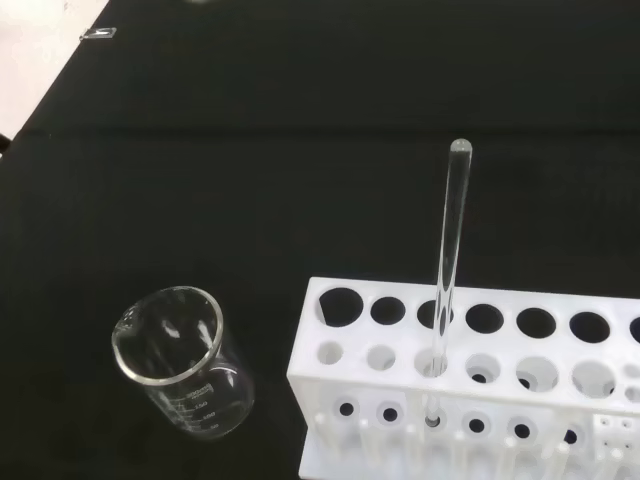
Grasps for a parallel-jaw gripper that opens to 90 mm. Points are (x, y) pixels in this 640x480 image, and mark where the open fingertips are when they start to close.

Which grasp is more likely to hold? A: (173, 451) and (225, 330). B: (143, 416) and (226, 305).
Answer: B

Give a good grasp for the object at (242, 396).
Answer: [[120, 397], [241, 314]]

